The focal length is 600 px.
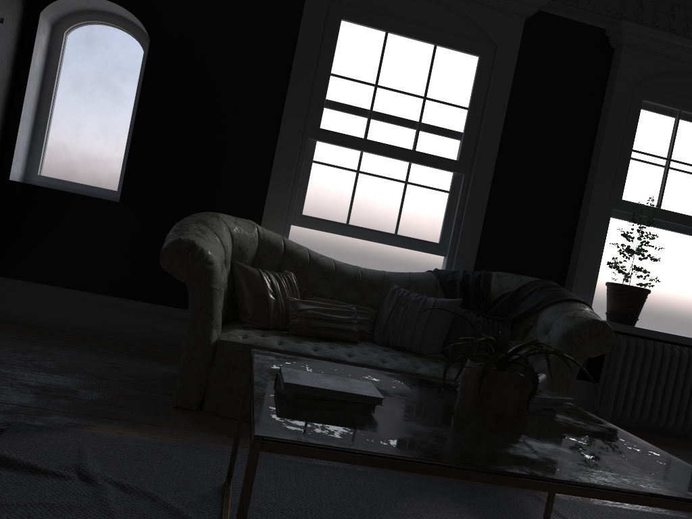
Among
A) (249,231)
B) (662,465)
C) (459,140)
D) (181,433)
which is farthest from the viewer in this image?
(459,140)

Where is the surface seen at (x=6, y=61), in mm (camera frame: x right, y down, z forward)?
(-2504, -1546, 4419)

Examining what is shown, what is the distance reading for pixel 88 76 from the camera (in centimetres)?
501

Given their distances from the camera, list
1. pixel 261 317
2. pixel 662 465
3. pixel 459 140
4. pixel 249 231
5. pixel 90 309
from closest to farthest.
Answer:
pixel 662 465 < pixel 261 317 < pixel 249 231 < pixel 90 309 < pixel 459 140

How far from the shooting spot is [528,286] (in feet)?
14.1

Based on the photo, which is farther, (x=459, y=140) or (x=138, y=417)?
(x=459, y=140)

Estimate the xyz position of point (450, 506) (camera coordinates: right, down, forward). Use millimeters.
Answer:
(468, 1052, 2683)

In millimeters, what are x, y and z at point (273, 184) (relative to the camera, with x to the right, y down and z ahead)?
(-586, -704, 4832)

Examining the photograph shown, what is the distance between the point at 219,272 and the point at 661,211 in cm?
414

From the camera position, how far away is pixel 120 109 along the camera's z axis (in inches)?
200

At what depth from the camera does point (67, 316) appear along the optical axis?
4742 mm

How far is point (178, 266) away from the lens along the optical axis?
328 centimetres

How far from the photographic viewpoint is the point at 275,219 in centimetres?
485

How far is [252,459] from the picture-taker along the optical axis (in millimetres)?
1380

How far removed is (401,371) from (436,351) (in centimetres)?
65

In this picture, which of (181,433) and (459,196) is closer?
(181,433)

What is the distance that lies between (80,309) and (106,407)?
191cm

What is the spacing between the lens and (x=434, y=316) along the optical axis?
4.13 metres

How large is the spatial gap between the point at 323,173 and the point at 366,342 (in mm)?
1588

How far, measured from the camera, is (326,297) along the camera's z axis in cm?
435

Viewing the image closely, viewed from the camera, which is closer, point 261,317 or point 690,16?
point 261,317

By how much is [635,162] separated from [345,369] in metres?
4.19

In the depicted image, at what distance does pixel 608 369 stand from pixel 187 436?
3.89 m
